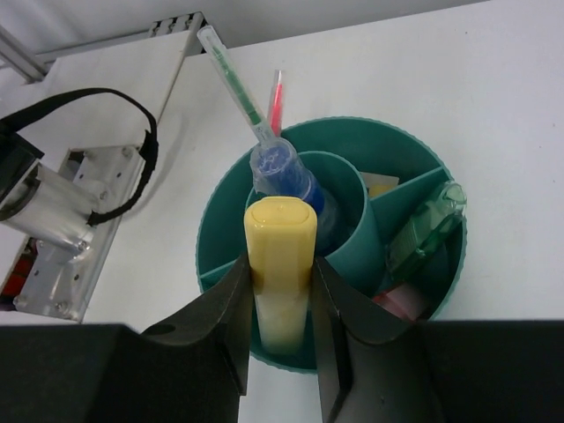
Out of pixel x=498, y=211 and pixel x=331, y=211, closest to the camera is pixel x=331, y=211.
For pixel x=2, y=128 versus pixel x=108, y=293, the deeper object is pixel x=108, y=293.
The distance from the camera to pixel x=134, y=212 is 374 mm.
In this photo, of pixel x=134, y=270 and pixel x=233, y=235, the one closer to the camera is pixel x=233, y=235.
